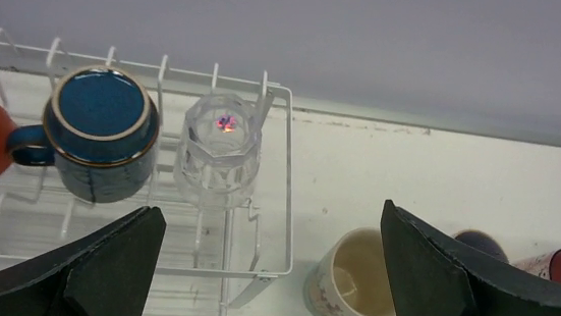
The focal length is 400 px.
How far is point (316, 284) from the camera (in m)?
0.43
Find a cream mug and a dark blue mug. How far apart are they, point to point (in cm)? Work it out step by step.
Cream mug: at (358, 276), depth ≈ 45.5 cm
Dark blue mug: at (98, 132), depth ≈ 21.2 cm
Difference across the image ≈ 23.2 cm
Depth difference = 45.5 - 21.2 = 24.3 cm
Distance = √(difference across the image² + depth difference²) = √(23.2² + 24.3²) = 33.6 cm
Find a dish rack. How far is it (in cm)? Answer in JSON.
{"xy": [218, 259], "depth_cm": 49.5}
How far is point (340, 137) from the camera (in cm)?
61.3
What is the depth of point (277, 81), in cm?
61.3
